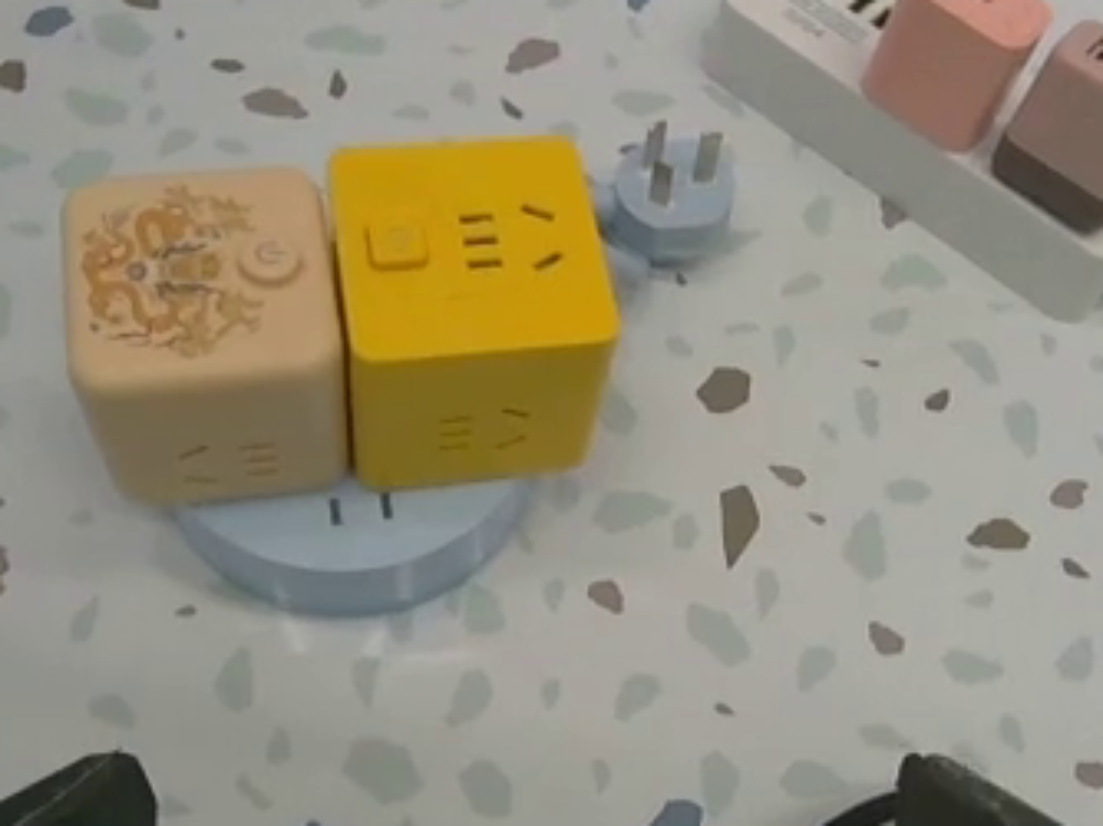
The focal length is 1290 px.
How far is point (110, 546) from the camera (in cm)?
34.0
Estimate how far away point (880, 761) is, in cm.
34.2
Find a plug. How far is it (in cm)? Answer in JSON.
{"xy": [675, 180], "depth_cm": 38.6}
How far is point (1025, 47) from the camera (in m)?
0.369
